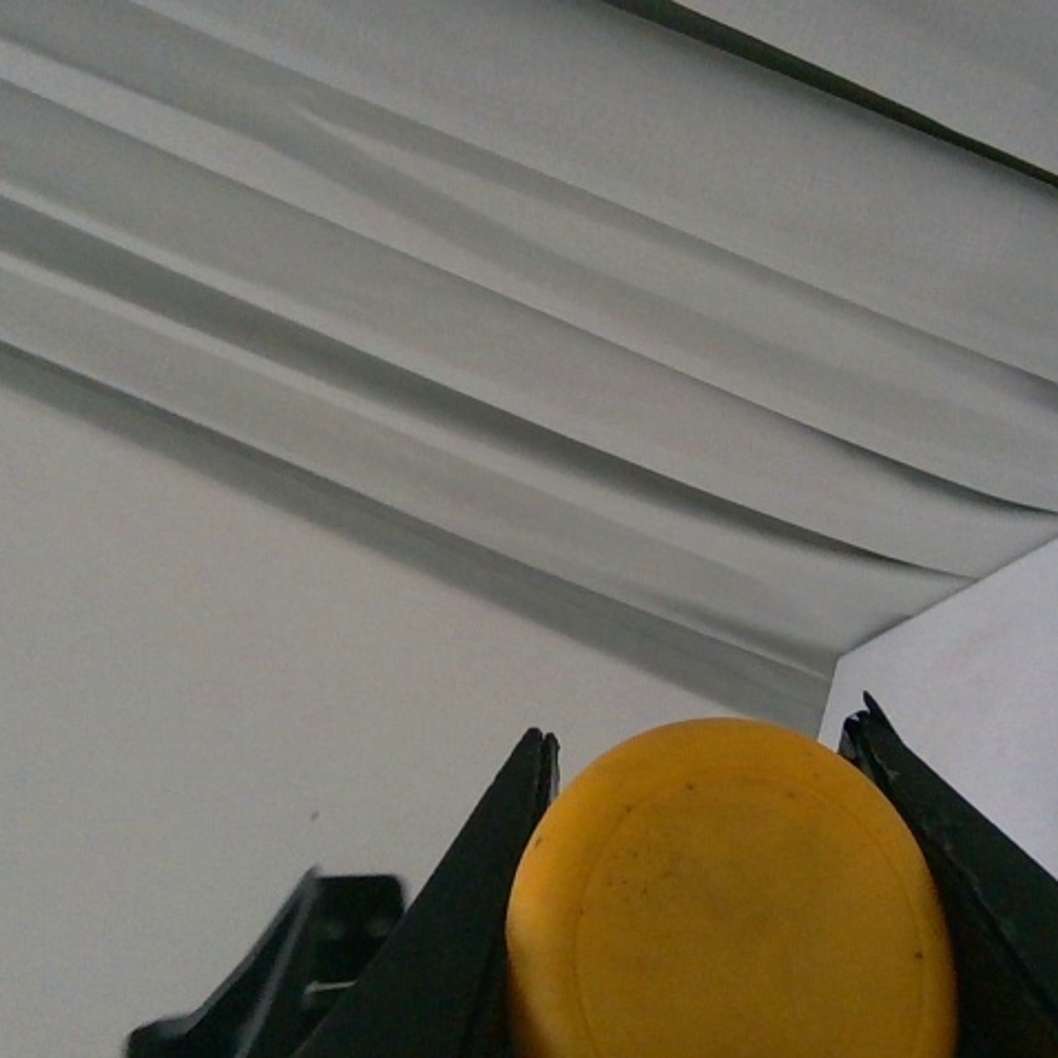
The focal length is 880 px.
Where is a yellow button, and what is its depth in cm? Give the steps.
Location: (722, 897)
Edges: (512, 890), (935, 890)
Size in pixels = 935 - 512 = 423 px
Physical size: about 3.5 cm
Distance from the camera = focal length * physical size / size in pixels = 880 * 3.5 / 423 = 7.3 cm
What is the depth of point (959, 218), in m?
0.378
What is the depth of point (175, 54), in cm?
43.8
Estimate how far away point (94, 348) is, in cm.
73.0
